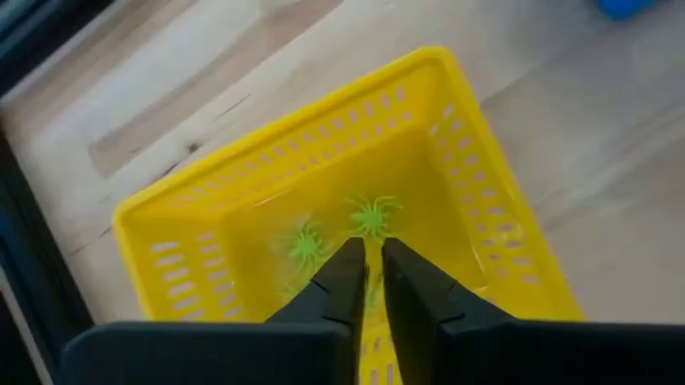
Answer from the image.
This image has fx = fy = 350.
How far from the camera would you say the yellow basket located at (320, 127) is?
Roughly 14.0 cm from the viewpoint.
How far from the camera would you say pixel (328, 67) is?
Roughly 18.8 cm from the viewpoint.
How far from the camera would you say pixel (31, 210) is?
Roughly 22.3 cm from the viewpoint.
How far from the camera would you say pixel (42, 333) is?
Roughly 20.4 cm from the viewpoint.
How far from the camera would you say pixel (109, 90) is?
Roughly 21.7 cm from the viewpoint.
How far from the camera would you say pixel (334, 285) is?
Roughly 7.2 cm from the viewpoint.
